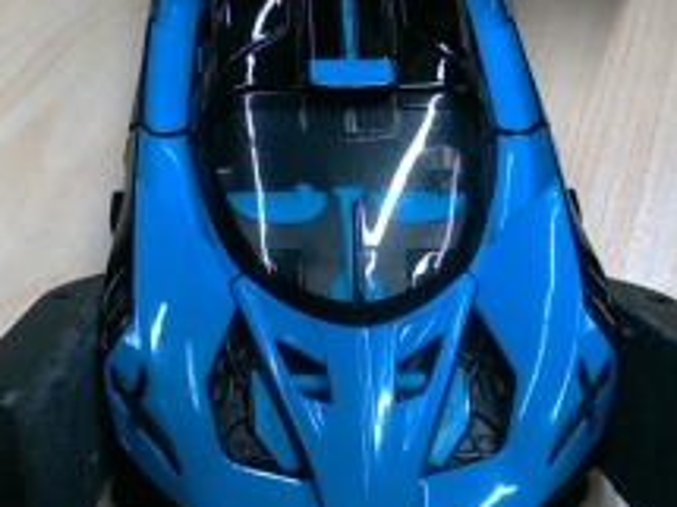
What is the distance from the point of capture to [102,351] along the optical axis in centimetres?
7.9

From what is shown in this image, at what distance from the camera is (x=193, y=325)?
77 millimetres

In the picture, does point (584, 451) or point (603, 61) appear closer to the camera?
point (584, 451)

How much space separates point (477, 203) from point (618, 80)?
0.257ft

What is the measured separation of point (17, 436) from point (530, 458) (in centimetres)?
5.3

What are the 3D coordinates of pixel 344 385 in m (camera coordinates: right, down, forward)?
(0.001, 0.015, 0.076)

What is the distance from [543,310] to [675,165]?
0.235 ft

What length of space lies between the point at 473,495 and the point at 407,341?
1.8cm

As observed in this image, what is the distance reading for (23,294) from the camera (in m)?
0.113

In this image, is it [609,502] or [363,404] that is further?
[609,502]

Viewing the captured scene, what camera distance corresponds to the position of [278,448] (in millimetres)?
74

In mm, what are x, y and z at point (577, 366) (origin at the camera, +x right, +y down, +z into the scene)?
(27, 13, 80)

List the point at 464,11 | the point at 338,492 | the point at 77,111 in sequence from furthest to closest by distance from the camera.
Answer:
the point at 77,111 → the point at 464,11 → the point at 338,492

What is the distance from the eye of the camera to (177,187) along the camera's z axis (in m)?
0.086

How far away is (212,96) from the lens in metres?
0.089

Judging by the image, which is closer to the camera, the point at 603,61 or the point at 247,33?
the point at 247,33

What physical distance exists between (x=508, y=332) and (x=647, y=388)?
1.7 centimetres

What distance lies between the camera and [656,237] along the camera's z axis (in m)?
0.127

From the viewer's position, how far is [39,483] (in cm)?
6.2

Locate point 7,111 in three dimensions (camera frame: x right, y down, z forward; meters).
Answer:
(-0.066, -0.028, 0.133)

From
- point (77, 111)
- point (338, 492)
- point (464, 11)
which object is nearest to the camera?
point (338, 492)

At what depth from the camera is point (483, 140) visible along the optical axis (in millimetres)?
90

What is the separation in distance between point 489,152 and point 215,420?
1.91 inches
